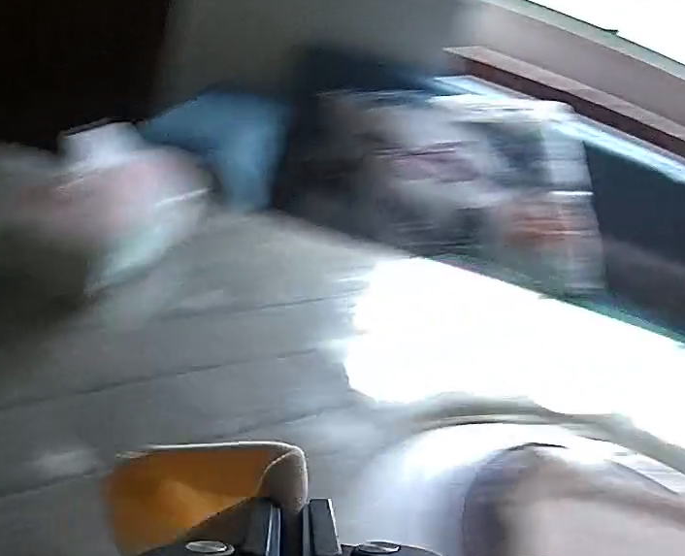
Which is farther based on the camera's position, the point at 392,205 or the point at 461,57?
the point at 461,57

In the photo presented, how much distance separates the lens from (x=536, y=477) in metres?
0.368

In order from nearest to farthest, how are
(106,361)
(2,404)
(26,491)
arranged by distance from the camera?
1. (26,491)
2. (2,404)
3. (106,361)

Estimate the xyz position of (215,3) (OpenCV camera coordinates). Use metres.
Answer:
(-0.343, -0.777, 1.909)

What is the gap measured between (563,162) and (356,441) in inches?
58.58

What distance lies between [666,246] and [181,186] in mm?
1729

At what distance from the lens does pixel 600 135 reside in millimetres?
1909

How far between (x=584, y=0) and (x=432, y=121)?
1308mm

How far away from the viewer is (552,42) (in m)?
2.413

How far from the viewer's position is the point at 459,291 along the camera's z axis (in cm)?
60.0

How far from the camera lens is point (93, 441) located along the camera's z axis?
0.305 m

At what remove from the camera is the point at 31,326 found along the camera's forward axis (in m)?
0.371

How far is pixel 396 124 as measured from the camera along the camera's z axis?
162.3 cm

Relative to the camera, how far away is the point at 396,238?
150.3 centimetres

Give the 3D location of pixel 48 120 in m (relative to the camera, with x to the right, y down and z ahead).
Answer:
(-0.940, -0.525, 2.171)

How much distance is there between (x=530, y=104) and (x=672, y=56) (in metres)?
1.206

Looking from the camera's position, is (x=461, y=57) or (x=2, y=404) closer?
(x=2, y=404)

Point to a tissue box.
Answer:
(131,212)
